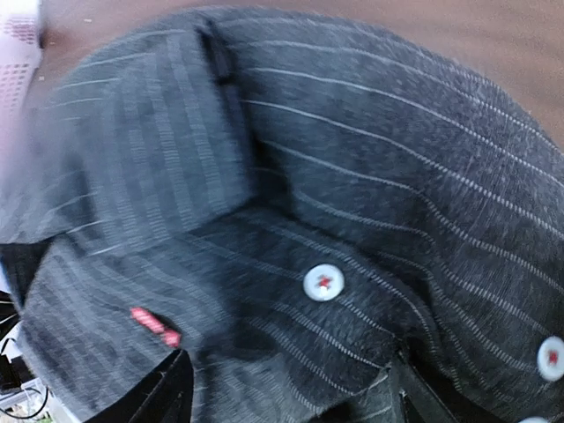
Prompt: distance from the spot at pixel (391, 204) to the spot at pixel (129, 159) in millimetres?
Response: 88

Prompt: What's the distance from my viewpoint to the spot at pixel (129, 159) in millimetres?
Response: 95

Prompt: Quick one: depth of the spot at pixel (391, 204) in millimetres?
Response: 82

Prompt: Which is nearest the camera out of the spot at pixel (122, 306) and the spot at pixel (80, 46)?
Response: spot at pixel (122, 306)

